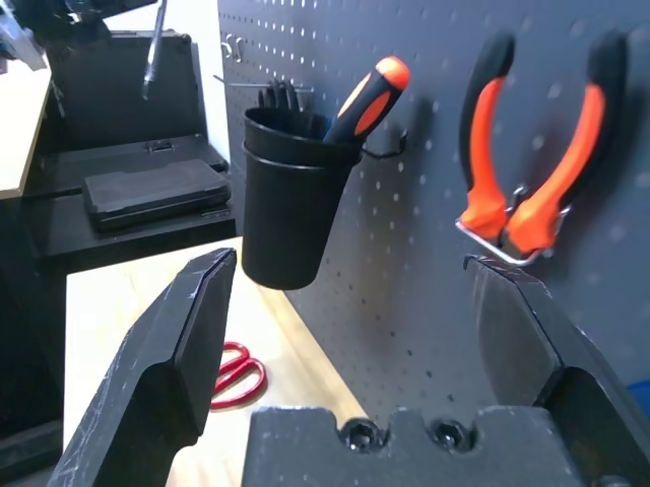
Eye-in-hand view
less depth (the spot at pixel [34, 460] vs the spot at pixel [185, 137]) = spot at pixel [34, 460]
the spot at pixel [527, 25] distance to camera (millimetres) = 191
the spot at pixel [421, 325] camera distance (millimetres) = 310
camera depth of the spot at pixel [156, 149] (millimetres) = 1336
